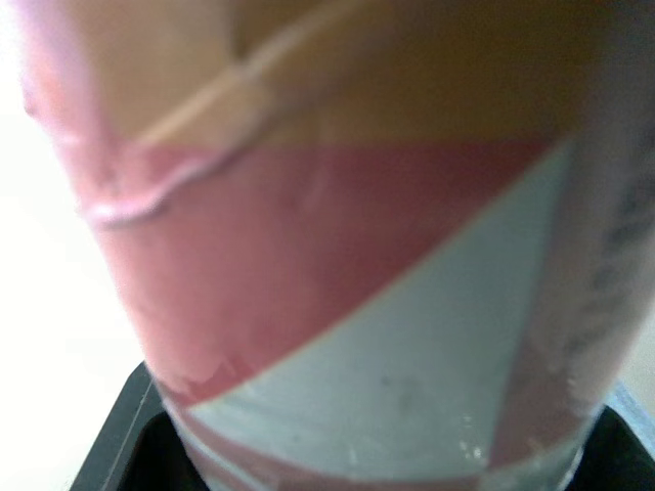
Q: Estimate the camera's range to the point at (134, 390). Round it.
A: About 0.07 m
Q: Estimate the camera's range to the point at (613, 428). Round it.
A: About 0.06 m
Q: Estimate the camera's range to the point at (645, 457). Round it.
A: About 0.06 m
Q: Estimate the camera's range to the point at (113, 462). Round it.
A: About 0.06 m
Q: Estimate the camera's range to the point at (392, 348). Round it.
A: About 0.10 m
